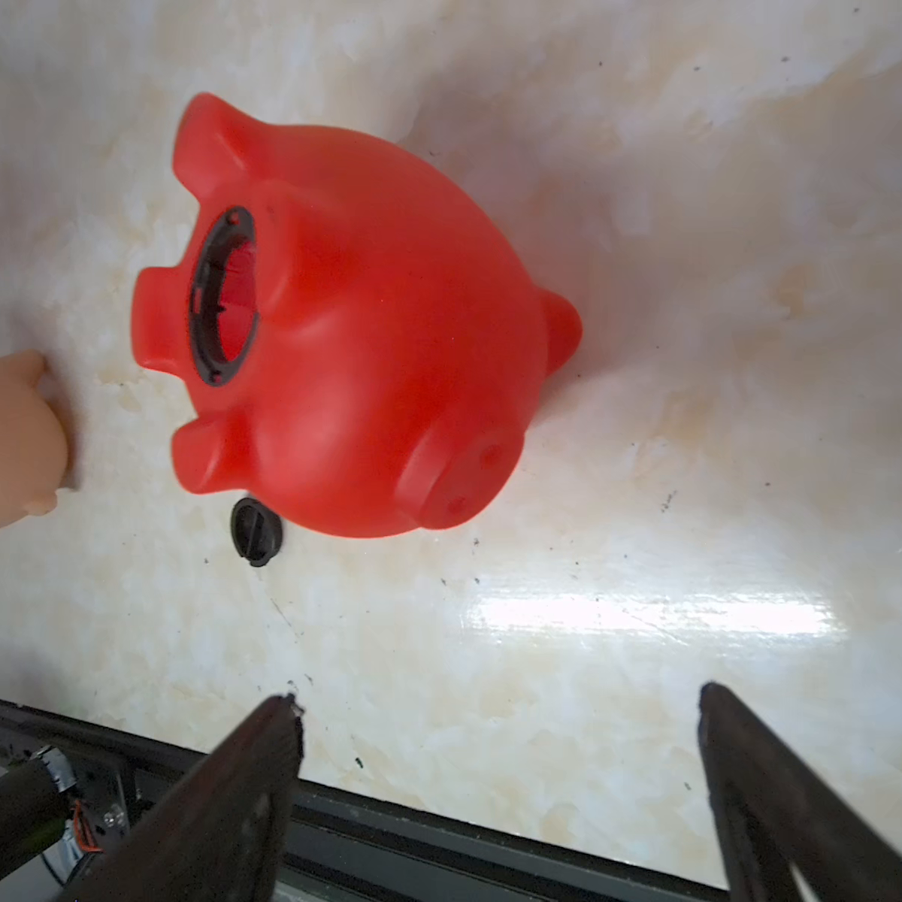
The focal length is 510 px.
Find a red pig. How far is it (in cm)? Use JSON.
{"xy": [361, 336], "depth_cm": 11.0}
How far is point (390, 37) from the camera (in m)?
0.212
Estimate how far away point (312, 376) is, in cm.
11.3
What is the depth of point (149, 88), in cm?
28.9
